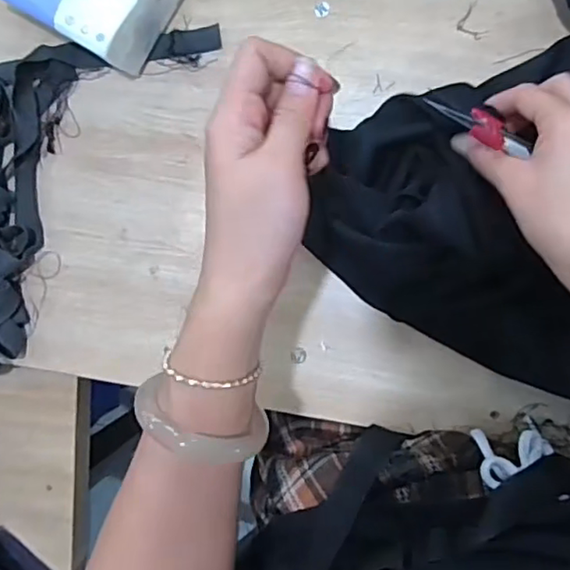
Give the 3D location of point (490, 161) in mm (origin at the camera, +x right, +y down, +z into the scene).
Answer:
(121, -73, 336)

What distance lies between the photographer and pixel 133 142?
45.5 centimetres

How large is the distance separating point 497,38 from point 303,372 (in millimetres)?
280

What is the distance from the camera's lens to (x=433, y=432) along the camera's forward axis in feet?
1.378

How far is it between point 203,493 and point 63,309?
227mm

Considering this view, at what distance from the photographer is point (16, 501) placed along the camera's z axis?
0.533 m

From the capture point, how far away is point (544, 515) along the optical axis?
35.1 cm

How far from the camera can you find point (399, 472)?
1.276 feet

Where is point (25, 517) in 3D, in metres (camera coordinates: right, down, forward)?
(-0.219, 0.194, 0.534)

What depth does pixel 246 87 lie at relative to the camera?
27.7cm

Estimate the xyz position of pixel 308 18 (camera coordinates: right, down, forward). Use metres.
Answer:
(0.018, -0.201, 0.427)

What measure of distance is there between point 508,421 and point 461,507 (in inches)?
3.42

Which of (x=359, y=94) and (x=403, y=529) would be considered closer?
(x=403, y=529)

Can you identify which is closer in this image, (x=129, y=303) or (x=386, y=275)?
(x=386, y=275)

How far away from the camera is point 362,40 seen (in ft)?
1.380

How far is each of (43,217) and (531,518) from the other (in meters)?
0.400

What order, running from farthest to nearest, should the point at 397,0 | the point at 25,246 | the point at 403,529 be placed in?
the point at 25,246 → the point at 397,0 → the point at 403,529

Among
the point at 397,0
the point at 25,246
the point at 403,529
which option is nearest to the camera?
the point at 403,529

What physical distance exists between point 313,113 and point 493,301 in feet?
0.589

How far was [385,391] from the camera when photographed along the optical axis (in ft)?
1.430

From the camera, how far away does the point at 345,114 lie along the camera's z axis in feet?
1.395

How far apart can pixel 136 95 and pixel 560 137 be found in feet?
1.009

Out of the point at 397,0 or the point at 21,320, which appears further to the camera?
the point at 21,320
